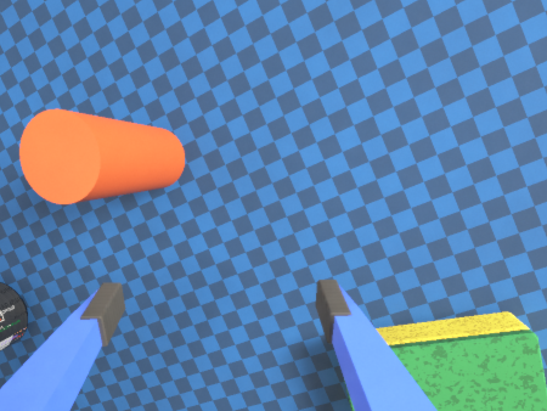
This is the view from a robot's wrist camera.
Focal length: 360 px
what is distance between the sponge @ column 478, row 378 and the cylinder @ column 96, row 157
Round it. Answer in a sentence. Measured point to point, the sponge @ column 478, row 378 and the cylinder @ column 96, row 157 are 0.22 m apart.
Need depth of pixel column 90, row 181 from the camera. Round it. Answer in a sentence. Relative to the camera, pixel column 90, row 181 sits at a depth of 0.15 m.
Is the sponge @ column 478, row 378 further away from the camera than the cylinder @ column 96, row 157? Yes
